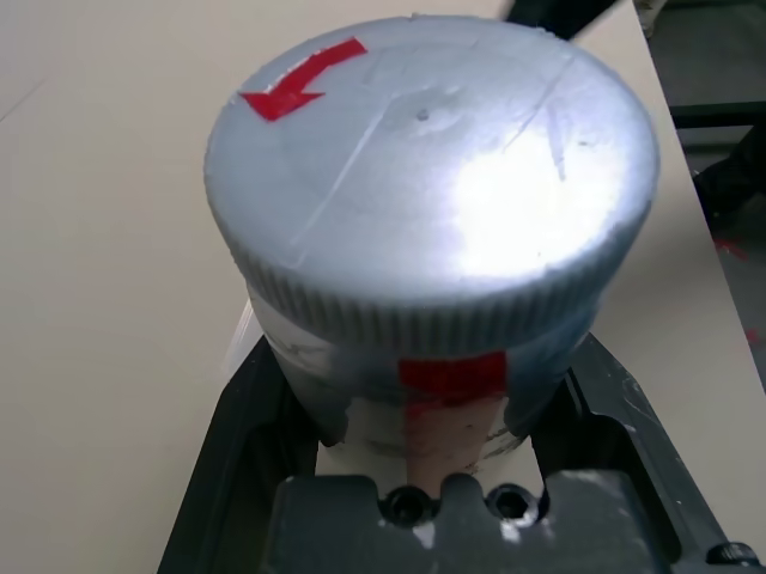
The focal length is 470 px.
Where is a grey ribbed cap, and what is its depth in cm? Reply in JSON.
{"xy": [437, 206], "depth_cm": 5.2}
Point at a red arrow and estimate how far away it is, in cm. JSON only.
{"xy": [272, 104], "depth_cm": 6.4}
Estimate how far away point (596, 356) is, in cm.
9.0
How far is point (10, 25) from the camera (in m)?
0.54
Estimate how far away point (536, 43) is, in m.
0.07
